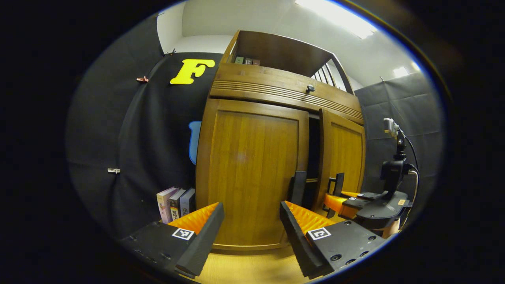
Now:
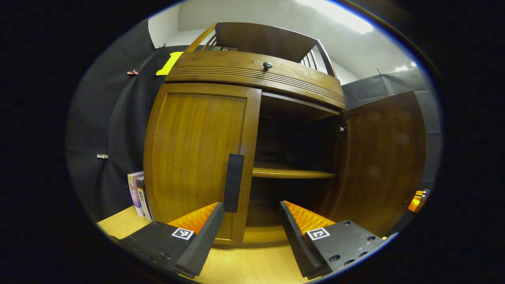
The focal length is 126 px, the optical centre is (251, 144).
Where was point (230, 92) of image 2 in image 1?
[284, 114]
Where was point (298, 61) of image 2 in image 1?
[313, 74]
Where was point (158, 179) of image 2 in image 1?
[214, 200]
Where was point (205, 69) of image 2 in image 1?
[255, 87]
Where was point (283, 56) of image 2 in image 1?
[300, 69]
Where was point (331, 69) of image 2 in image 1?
[349, 86]
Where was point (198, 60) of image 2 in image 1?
[244, 75]
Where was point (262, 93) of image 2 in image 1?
[308, 115]
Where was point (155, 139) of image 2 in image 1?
[210, 160]
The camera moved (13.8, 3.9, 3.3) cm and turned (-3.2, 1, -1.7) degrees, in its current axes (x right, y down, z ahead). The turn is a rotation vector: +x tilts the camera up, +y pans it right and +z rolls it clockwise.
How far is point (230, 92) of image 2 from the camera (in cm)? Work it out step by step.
Match in image 1: (284, 114)
Lens distortion: too large to triangulate
Depth: about 28.3 cm
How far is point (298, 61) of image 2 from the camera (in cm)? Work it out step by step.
Match in image 1: (313, 74)
Lens distortion: too large to triangulate
Depth: about 67.0 cm
